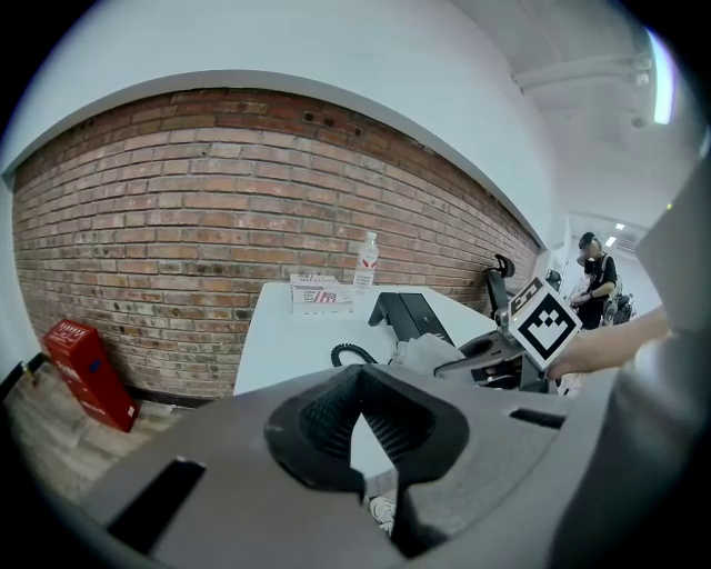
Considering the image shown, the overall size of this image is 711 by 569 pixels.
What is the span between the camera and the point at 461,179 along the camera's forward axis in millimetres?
786

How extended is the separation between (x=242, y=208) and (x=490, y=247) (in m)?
1.55

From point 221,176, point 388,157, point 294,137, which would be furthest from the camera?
point 388,157

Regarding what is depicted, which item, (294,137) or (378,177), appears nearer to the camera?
(294,137)

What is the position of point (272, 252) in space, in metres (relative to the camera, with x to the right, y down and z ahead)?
(-0.304, -0.111, 0.563)

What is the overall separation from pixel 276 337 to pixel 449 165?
107.9 centimetres

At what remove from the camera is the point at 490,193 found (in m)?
0.92

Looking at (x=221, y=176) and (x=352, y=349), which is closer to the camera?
(x=352, y=349)

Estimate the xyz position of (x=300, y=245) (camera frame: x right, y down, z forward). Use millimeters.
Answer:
(-209, -143, 594)

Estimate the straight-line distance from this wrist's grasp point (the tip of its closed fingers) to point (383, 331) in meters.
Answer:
0.30

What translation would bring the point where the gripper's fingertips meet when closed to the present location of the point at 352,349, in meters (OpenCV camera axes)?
(-0.016, 0.070, 0.191)

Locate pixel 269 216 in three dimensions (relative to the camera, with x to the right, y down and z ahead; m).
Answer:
(-0.303, -0.234, 0.520)

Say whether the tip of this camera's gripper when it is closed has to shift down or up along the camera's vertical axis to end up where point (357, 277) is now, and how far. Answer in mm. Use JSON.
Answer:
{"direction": "up", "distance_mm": 77}

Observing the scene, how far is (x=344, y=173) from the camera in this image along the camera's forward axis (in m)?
0.57

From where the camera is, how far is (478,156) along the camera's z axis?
611 millimetres

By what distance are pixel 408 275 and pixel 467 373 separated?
68.7cm

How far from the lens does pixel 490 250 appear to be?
3.627 feet

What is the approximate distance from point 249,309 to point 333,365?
0.51m

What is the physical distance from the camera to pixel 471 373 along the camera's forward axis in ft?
0.58

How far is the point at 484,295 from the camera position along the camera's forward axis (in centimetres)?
127.4

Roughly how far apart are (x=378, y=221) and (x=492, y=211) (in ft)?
3.28

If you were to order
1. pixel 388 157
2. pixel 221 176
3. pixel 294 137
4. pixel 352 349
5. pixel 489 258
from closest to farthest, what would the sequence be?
pixel 352 349 → pixel 221 176 → pixel 294 137 → pixel 388 157 → pixel 489 258

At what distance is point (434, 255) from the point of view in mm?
870

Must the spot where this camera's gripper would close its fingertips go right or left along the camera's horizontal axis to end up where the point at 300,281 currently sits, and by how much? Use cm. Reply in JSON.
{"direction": "left", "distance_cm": 19.6}

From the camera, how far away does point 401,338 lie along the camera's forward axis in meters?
0.29

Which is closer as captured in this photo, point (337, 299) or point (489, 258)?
point (337, 299)

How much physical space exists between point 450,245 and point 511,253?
1068 millimetres
